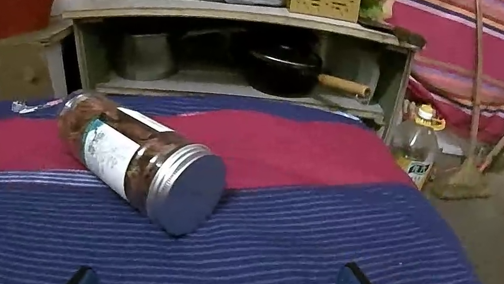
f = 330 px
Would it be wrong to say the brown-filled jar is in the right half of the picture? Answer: yes
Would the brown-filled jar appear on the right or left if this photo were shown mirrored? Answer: right
